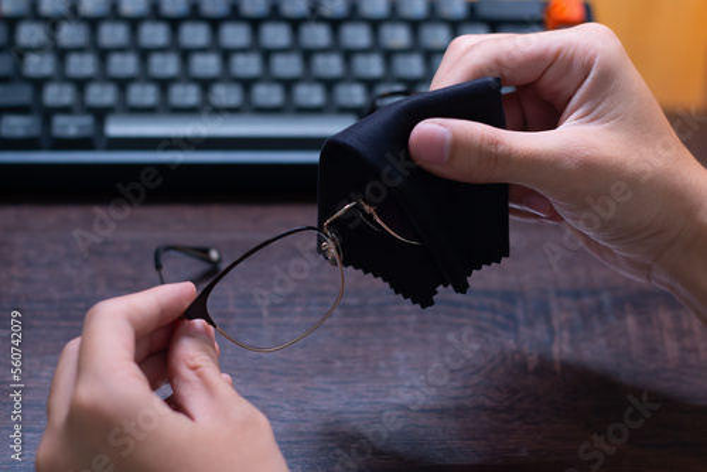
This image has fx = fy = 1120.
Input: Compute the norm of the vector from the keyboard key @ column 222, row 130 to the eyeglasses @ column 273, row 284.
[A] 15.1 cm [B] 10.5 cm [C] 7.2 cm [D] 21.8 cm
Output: C
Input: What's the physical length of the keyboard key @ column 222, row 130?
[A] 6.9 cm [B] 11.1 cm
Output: B
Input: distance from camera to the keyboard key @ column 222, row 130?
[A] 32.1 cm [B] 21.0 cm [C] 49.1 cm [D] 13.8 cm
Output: C
